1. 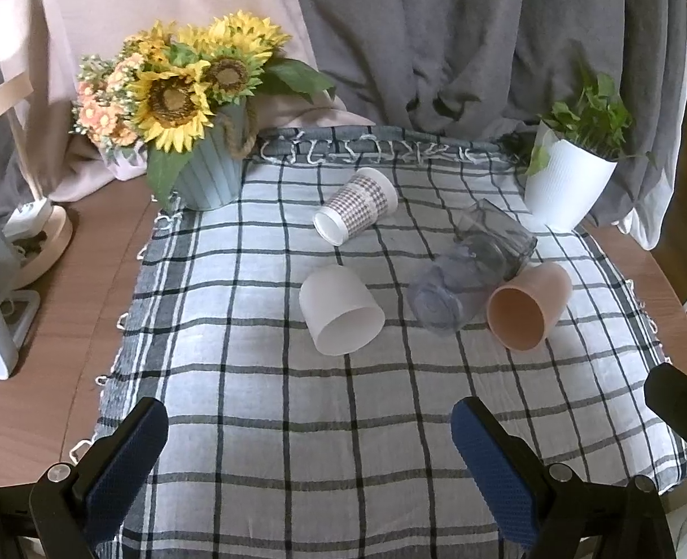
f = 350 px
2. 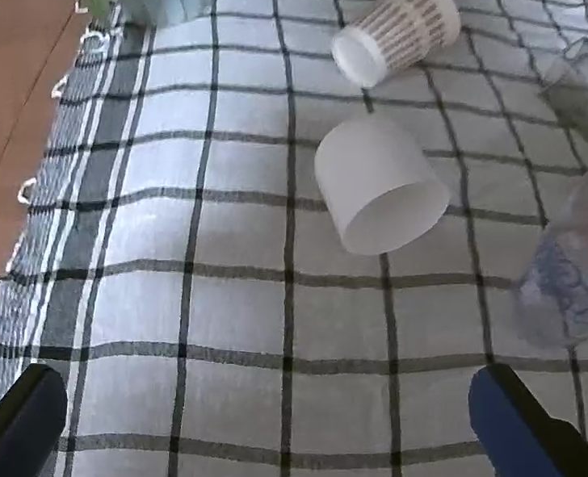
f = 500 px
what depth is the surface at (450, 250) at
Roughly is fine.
31 centimetres
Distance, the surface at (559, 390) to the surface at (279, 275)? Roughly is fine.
19 centimetres
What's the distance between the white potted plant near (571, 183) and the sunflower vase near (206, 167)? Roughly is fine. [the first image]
52 centimetres
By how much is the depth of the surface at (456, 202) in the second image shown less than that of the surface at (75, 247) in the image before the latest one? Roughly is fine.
9 centimetres
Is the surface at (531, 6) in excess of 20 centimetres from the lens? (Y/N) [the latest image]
Y
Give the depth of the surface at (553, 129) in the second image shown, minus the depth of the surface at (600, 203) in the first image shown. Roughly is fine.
-14 centimetres
